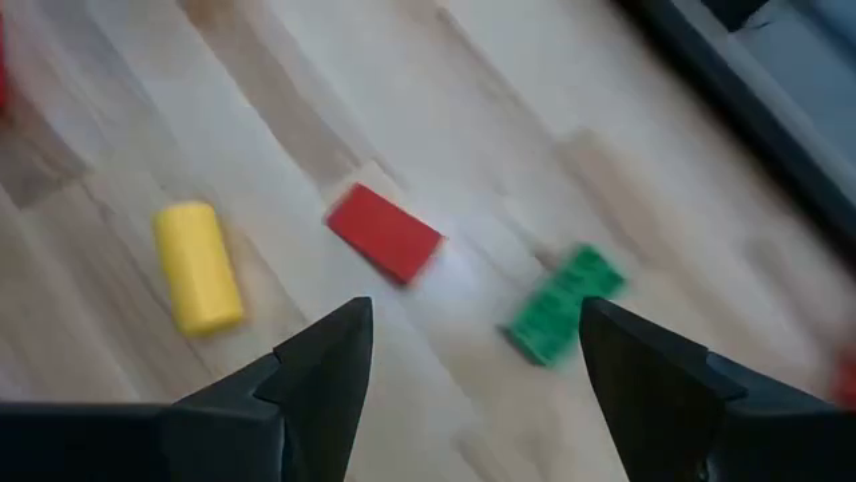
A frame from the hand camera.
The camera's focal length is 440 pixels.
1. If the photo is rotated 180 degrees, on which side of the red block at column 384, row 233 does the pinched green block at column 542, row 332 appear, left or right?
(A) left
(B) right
(A) left
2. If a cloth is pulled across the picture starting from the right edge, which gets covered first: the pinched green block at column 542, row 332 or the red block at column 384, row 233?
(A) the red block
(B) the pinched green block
(B) the pinched green block
